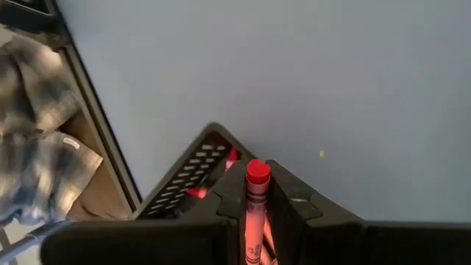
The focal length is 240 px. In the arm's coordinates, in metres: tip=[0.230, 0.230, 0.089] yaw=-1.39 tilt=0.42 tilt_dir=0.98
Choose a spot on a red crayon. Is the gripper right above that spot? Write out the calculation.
Red crayon: pixel (257, 193)
Spot straight below the gripper: (281, 145)
Gap right in the image ≈ 0.004 m
Gap up in the image ≈ -0.004 m
Image right, in the arm's axes = (cos(yaw), sin(yaw)) = (cos(-1.39), sin(-1.39)) = (0.180, -0.984)
Image up, in the arm's axes = (-sin(yaw), cos(yaw)) = (0.984, 0.180)
Move = gap right × image right + gap up × image up = 0.004 × (0.180, -0.984) + (-0.004) × (0.984, 0.180) = (-0.003, -0.005) m
New position = tip + move = (0.230, 0.230) + (-0.003, -0.005) = (0.227, 0.225) m
Distance to move = √((-0.003)² + (-0.005)²) = 0.006 m
Lined up (within 0.02 m)? 0.006 < 0.02, so yes
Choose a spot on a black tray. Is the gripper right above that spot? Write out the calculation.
Black tray: pixel (184, 177)
Spot straight below the gripper: (281, 145)
Gap right in the image ≈ -0.066 m
Gap up in the image ≈ -0.020 m
Image right, in the arm's axes = (cos(yaw), sin(yaw)) = (cos(-1.39), sin(-1.39)) = (0.180, -0.984)
Image up, in the arm's axes = (-sin(yaw), cos(yaw)) = (0.984, 0.180)
Move = gap right × image right + gap up × image up = -0.066 × (0.180, -0.984) + (-0.020) × (0.984, 0.180) = (-0.032, 0.061) m
New position = tip + move = (0.230, 0.230) + (-0.032, 0.061) = (0.198, 0.291) m
Distance to move = √((-0.032)² + 0.061²) = 0.069 m
Lined up (within 0.02 m)? 0.069 ≥ 0.02, so no
